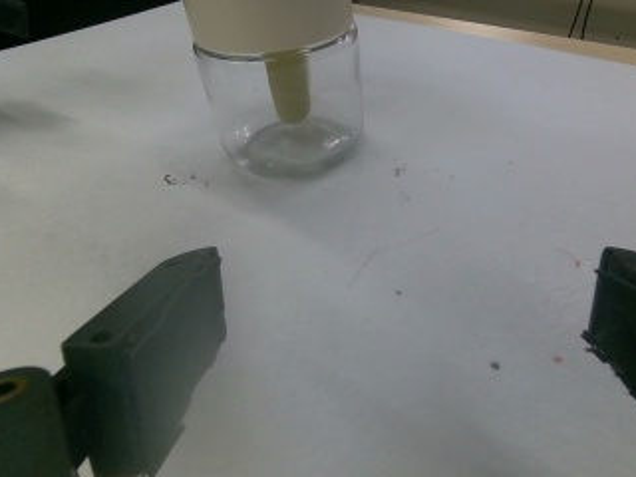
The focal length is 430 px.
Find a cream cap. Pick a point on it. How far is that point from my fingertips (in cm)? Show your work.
Where the fingertips would meet: pixel (401, 263), depth ≈ 11.2 cm
Cream cap: pixel (239, 26), depth ≈ 18.5 cm
Forward = object depth - fingertip depth = 18.5 - 11.2 = 7.3 cm
Right of the fingertips ≈ -6.4 cm
Down from the fingertips ≈ -9.7 cm
Distance = sqrt(forward^2 + right^2 + down^2) = sqrt(7.3^2 + (-6.4)^2 + (-9.7)^2) = 13.7 cm
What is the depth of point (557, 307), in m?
0.17
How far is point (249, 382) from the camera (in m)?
0.15
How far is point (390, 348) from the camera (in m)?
0.16
